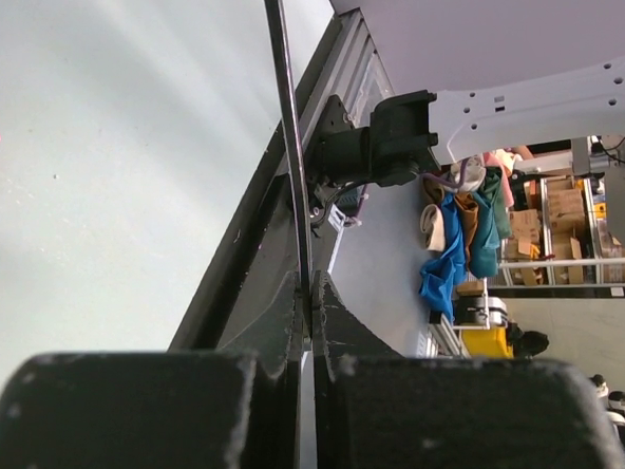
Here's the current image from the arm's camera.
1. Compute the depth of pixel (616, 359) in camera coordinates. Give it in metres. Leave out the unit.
3.669
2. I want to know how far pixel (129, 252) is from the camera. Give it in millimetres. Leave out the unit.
289
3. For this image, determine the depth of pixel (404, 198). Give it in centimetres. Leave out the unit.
77.0
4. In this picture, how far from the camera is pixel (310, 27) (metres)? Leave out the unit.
0.536
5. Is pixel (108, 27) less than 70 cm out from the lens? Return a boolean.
true
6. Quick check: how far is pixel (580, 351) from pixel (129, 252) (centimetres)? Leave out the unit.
452.4
